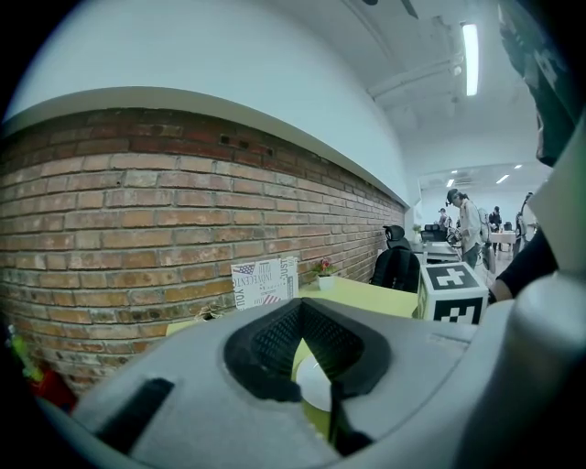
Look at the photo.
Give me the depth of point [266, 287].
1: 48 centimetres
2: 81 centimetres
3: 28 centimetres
1
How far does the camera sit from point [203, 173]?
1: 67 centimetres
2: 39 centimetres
2
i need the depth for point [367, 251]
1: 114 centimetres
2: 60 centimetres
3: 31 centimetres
1
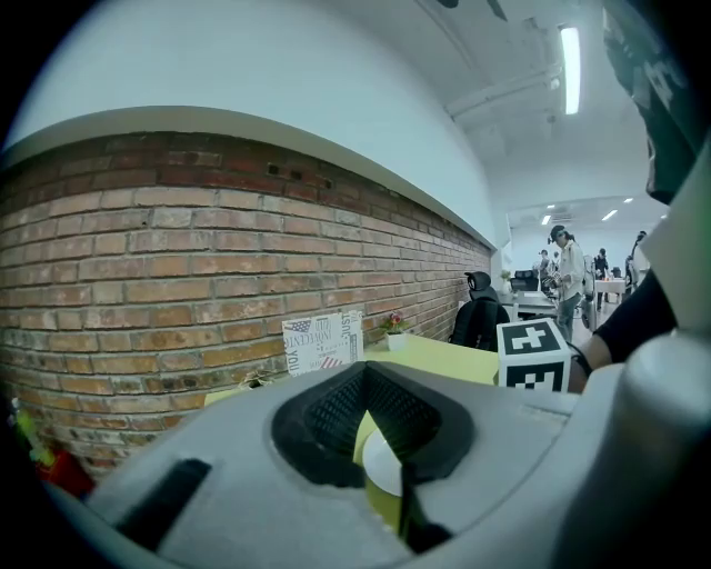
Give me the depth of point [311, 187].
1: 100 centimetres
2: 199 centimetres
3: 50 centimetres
3
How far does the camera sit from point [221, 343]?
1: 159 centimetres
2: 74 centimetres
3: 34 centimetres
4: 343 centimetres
3
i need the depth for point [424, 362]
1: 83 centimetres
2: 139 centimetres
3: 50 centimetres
3
